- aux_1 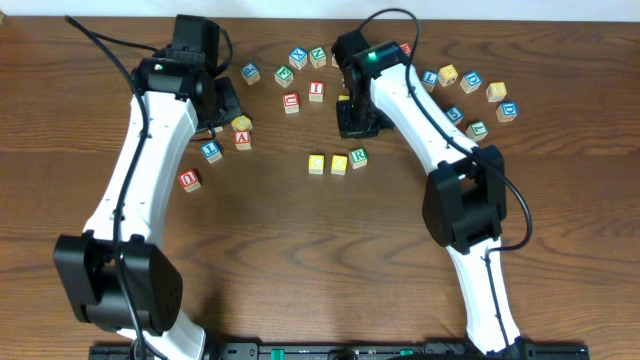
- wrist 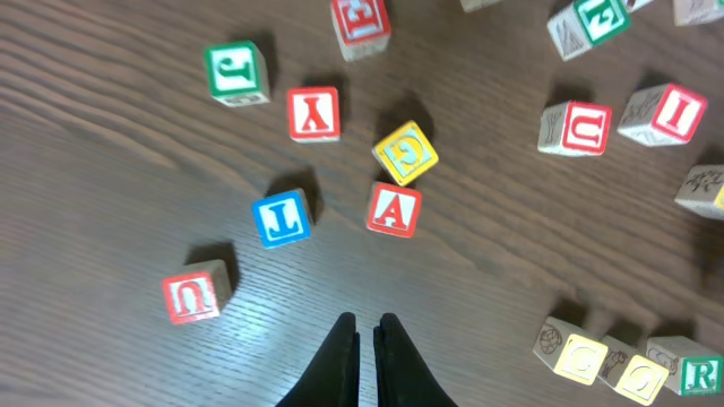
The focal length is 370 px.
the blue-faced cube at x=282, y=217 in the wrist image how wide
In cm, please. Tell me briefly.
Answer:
About 3.2 centimeters, judging by the image.
